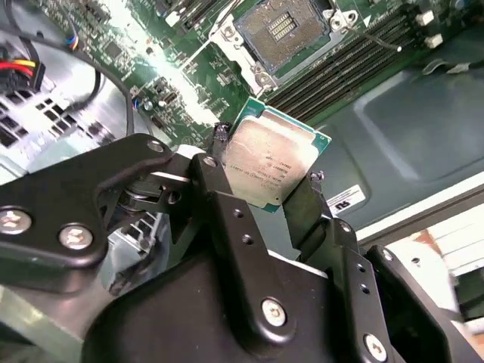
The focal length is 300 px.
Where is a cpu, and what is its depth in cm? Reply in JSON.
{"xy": [279, 151], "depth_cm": 14.5}
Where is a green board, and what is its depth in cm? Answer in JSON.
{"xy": [170, 72], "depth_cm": 26.0}
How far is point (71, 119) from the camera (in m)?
0.289
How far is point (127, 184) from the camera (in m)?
0.093
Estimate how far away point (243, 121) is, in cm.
13.7
